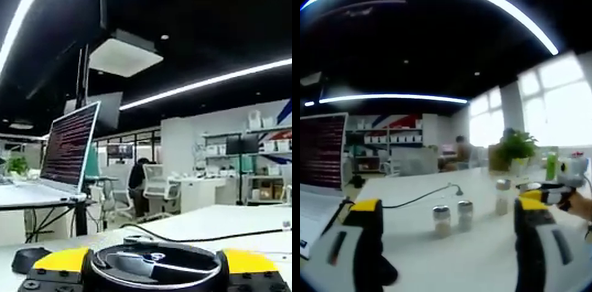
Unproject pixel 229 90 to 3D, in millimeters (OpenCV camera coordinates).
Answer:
(1876, -1246, 4903)

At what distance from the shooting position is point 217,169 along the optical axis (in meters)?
5.302

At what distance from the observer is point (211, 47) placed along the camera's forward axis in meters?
3.281

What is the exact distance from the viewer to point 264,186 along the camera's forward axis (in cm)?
465.0

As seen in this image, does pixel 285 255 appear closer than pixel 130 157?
Yes

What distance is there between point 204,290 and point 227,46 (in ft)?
12.234

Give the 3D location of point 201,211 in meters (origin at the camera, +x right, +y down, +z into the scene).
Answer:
(0.234, 0.283, 0.948)

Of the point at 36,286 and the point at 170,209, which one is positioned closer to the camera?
the point at 36,286

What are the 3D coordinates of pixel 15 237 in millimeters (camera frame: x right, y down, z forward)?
(-1087, 755, 1610)

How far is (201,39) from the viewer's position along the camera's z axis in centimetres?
307.4

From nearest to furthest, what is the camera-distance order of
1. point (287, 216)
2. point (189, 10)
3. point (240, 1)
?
point (287, 216), point (240, 1), point (189, 10)

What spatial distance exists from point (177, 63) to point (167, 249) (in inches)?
159.79

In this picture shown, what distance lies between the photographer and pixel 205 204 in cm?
334.5

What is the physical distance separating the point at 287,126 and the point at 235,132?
1.274m

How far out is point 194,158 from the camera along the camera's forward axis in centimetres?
565.0

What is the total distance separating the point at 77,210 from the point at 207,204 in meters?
2.988

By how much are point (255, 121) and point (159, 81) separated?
2.329 metres

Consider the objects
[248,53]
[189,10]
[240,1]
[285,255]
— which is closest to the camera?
[285,255]

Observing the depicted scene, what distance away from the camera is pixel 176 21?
2702mm

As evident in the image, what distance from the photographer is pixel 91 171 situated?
2.066 metres

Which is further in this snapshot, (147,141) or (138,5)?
(147,141)

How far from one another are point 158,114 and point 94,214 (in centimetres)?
410.4

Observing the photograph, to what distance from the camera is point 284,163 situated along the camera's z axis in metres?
4.343
